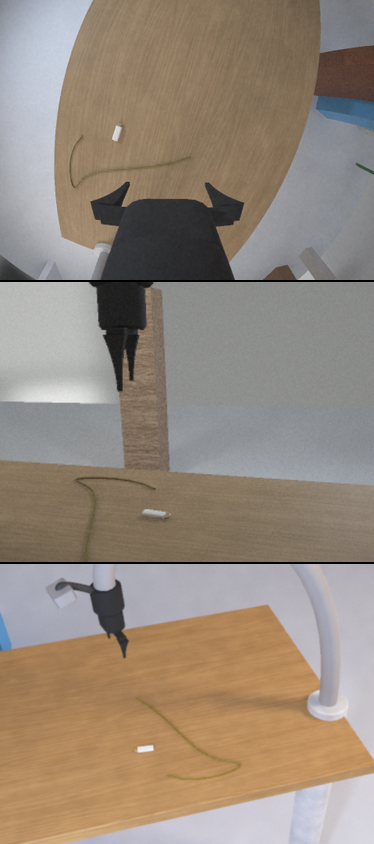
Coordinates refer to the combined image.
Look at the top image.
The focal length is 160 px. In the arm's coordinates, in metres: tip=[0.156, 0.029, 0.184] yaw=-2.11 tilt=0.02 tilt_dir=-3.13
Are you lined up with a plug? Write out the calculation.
Plug: pixel (117, 132)
Spot straight below the gripper: (166, 138)
Gap right in the picture ≈ -0.109 m
Gap up in the picture ≈ 0.014 m
Picture right, in the arm's axes = (cos(yaw), sin(yaw)) = (cos(-2.11), sin(-2.11)) = (-0.513, -0.858)
Picture up, in the arm's axes = (-sin(yaw), cos(yaw)) = (0.858, -0.513)
Move = gap right * picture right + gap up * picture up = -0.109 * (-0.513, -0.858) + 0.014 * (0.858, -0.513) = (0.068, 0.086) m
New position = tip + move = (0.156, 0.029) + (0.068, 0.086) = (0.224, 0.115) m
Distance to move = sqrt(0.068^2 + 0.086^2) = 0.110 m
Lined up (within 0.02 m)? 0.110 >= 0.02, so no
